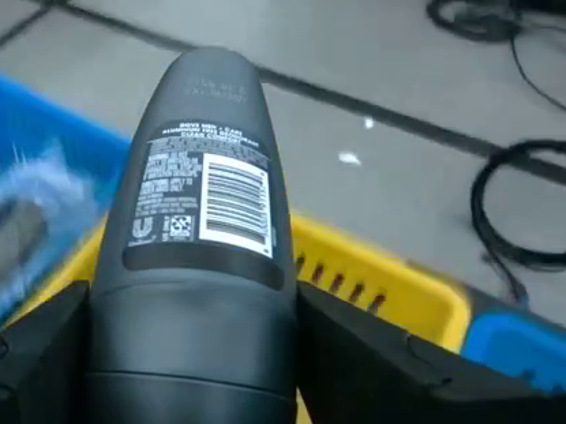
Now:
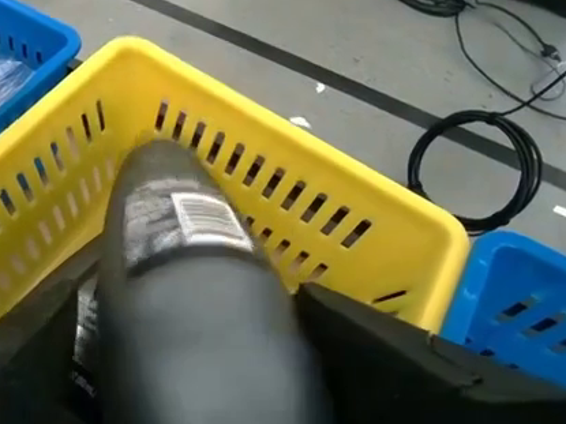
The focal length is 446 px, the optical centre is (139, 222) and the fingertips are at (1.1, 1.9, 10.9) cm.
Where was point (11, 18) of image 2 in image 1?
[81, 135]
